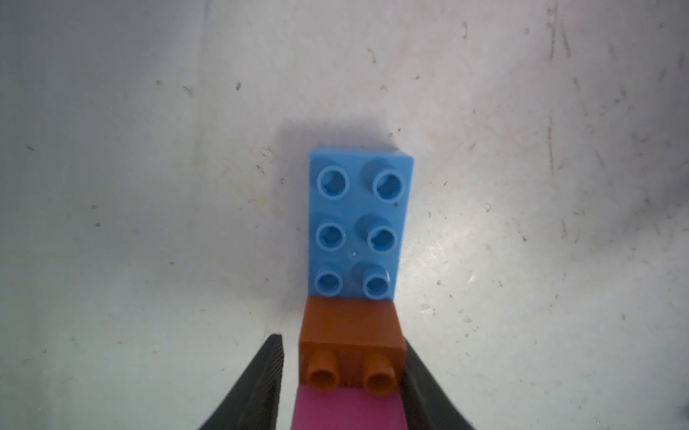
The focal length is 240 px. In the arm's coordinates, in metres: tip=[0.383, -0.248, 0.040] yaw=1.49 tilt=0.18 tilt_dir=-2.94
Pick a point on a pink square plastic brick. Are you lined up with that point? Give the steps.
Pink square plastic brick: at (347, 409)
Spot straight below the gripper: (340, 348)
Error right in the image ≈ 0.004 m
Error up in the image ≈ 0.005 m (measured in the arm's xy plane; from this camera angle, the point appears below the landing spot)
Image right, in the arm's axes = (cos(yaw), sin(yaw)) = (cos(1.49), sin(1.49)) = (0.081, 0.997)
Image up, in the arm's axes = (-sin(yaw), cos(yaw)) = (-0.997, 0.081)
Move = error right × image right + error up × image up = 0.004 × (0.081, 0.997) + 0.005 × (-0.997, 0.081) = (-0.005, 0.004) m
Goal = tip + move = (0.383, -0.248) + (-0.005, 0.004) = (0.378, -0.244) m
Distance to move = √((-0.005)² + 0.004²) = 0.006 m
Lined up (within 0.02 m)? 0.006 < 0.02, so yes
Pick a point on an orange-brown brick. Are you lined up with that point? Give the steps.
Orange-brown brick: at (350, 326)
Spot straight below the gripper: (340, 348)
Error right in the image ≈ 0.004 m
Error up in the image ≈ 0.021 m
Image right, in the arm's axes = (cos(yaw), sin(yaw)) = (cos(1.49), sin(1.49)) = (0.081, 0.997)
Image up, in the arm's axes = (-sin(yaw), cos(yaw)) = (-0.997, 0.081)
Move = error right × image right + error up × image up = 0.004 × (0.081, 0.997) + 0.021 × (-0.997, 0.081) = (-0.021, 0.006) m
Goal = tip + move = (0.383, -0.248) + (-0.021, 0.006) = (0.362, -0.242) m
Distance to move = √((-0.021)² + 0.006²) = 0.022 m
Lined up (within 0.02 m)? 0.022 ≥ 0.02, so no
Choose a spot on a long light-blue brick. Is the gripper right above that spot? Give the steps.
Long light-blue brick: at (357, 223)
Spot straight below the gripper: (340, 348)
Error right in the image ≈ 0.007 m
Error up in the image ≈ 0.050 m
Image right, in the arm's axes = (cos(yaw), sin(yaw)) = (cos(1.49), sin(1.49)) = (0.081, 0.997)
Image up, in the arm's axes = (-sin(yaw), cos(yaw)) = (-0.997, 0.081)
Move = error right × image right + error up × image up = 0.007 × (0.081, 0.997) + 0.050 × (-0.997, 0.081) = (-0.049, 0.011) m
Goal = tip + move = (0.383, -0.248) + (-0.049, 0.011) = (0.334, -0.237) m
Distance to move = √((-0.049)² + 0.011²) = 0.050 m
Lined up (within 0.02 m)? 0.050 ≥ 0.02, so no
